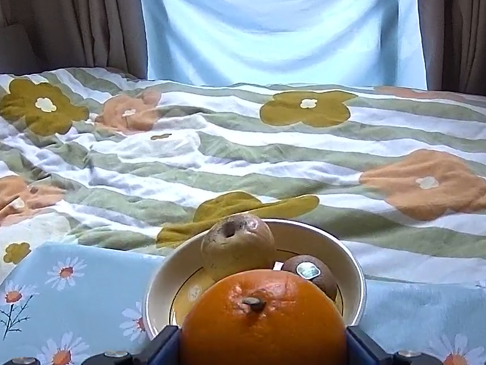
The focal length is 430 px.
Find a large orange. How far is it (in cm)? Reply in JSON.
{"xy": [264, 349], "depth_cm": 11.4}
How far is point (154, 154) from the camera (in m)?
1.088
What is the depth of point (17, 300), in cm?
44.2
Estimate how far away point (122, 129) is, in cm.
125.5
